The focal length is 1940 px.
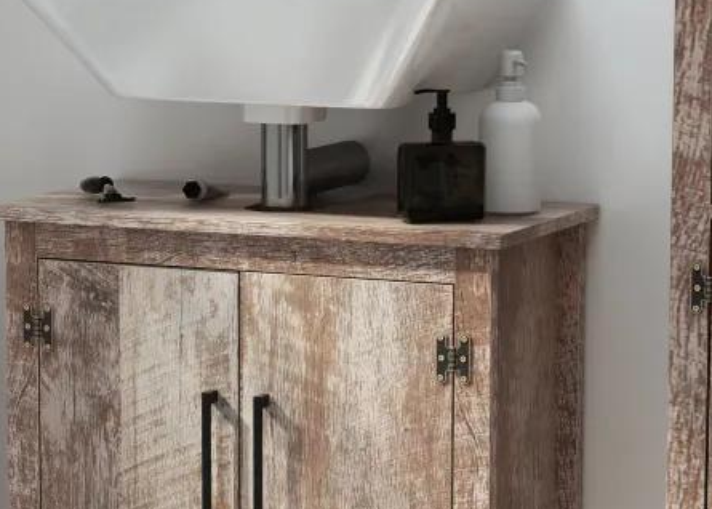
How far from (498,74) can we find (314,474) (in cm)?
66

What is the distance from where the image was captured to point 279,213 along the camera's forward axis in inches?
110

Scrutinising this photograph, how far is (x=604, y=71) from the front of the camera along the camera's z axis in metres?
2.92

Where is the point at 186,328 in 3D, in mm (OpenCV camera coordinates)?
(-242, 106, 2770)

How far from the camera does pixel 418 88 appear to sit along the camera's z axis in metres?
2.71

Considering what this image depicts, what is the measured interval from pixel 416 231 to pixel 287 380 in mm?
296

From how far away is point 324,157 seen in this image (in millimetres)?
2918

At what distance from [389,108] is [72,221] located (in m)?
0.48

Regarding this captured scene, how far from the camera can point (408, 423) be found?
105 inches

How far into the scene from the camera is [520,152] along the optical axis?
278cm

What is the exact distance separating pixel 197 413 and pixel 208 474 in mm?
88

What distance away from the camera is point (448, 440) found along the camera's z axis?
2.64 m

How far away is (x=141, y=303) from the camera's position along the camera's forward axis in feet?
9.17

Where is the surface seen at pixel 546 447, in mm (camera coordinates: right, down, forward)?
(283, 287, 2894)

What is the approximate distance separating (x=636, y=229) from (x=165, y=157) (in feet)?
2.60

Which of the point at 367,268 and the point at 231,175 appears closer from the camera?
the point at 367,268

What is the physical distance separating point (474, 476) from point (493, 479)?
0.11ft

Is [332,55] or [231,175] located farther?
[231,175]

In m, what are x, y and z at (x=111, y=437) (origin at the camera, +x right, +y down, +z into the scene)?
(-0.36, 0.27, 2.83)

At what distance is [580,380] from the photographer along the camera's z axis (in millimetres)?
2934

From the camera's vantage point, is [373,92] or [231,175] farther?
[231,175]
